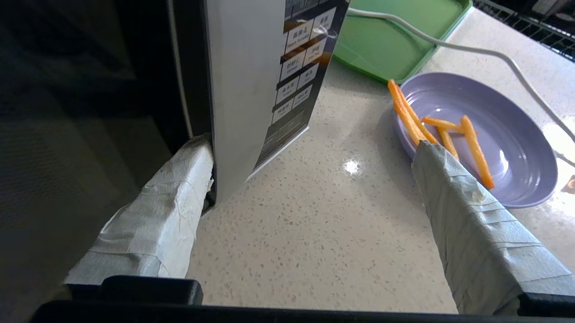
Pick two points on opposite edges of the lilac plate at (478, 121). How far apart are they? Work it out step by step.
Actual size ≈ 18.6 cm
Endpoints: (432, 72), (549, 196)
Size in pixels = √((549 − 432)² + (196 − 72)²) = 170 px
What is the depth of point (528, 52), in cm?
48.8
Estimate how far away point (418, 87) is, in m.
0.360
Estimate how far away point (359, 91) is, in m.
0.345
